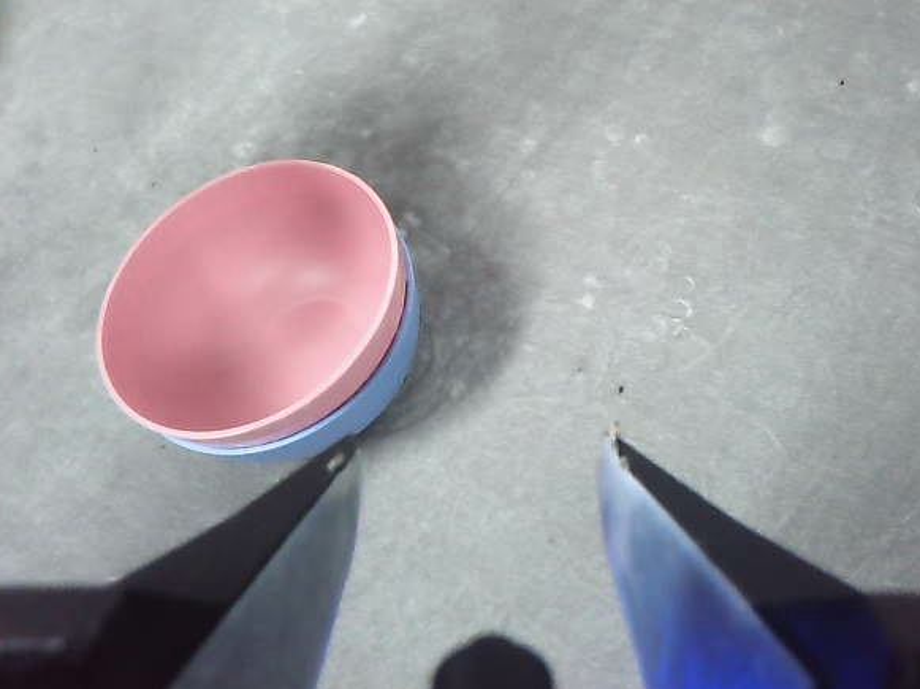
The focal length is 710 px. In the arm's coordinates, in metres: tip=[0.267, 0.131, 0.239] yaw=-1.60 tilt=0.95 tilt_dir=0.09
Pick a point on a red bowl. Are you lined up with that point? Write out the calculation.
Red bowl: pixel (247, 300)
Spot straight below the gripper: (560, 664)
Error right in the picture: about -0.166 m
Error up in the picture: about 0.184 m
Picture right, in the arm's axes = (cos(yaw), sin(yaw)) = (cos(-1.60), sin(-1.60)) = (-0.029, -1.000)
Picture up, in the arm's axes = (-sin(yaw), cos(yaw)) = (1.000, -0.029)
Move = error right * picture right + error up * picture up = -0.166 * (-0.029, -1.000) + 0.184 * (1.000, -0.029) = (0.189, 0.161) m
Goal = tip + move = (0.267, 0.131) + (0.189, 0.161) = (0.456, 0.292) m
Length of the move = sqrt(0.189^2 + 0.161^2) = 0.248 m
Lined up (within 0.02 m)? 0.248 >= 0.02, so no
